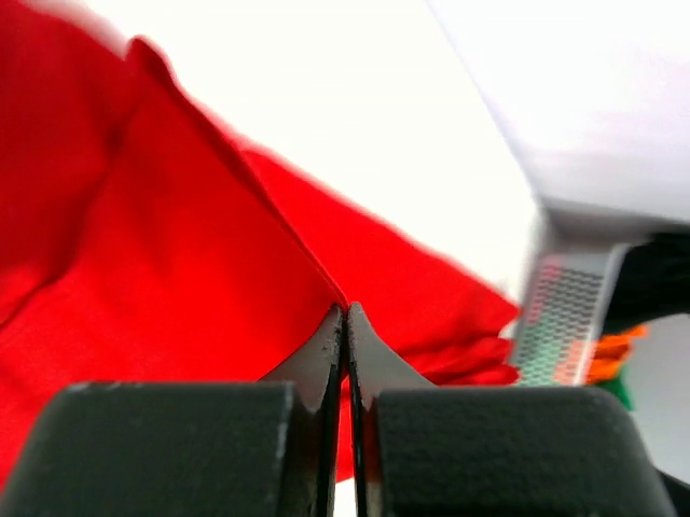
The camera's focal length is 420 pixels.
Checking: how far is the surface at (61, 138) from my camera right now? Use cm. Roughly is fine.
Estimated at 17 cm.
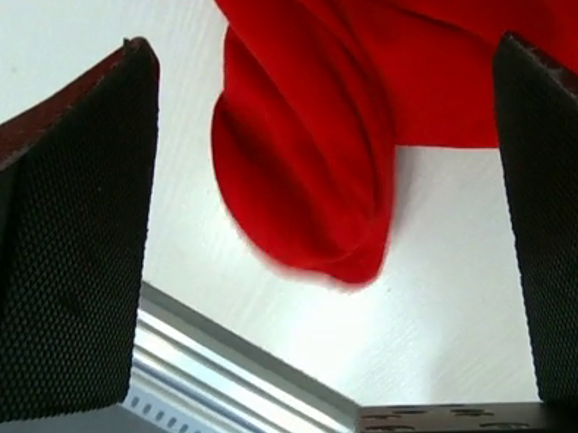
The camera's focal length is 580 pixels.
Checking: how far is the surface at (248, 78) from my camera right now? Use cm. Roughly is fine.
Estimated at 25 cm.
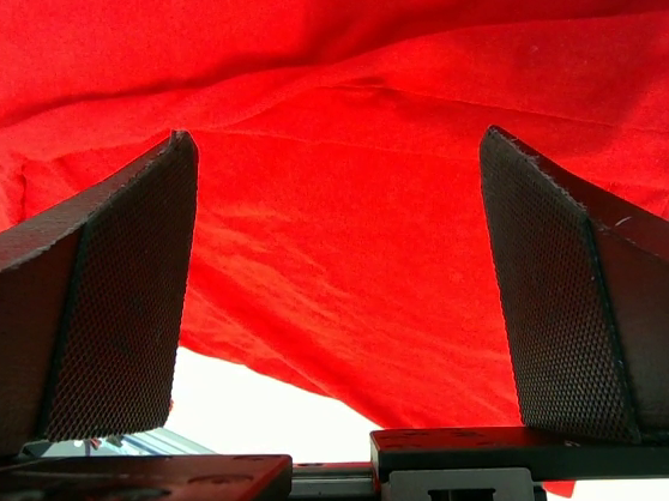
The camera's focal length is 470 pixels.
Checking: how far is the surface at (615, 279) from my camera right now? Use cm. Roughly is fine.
Estimated at 7 cm.
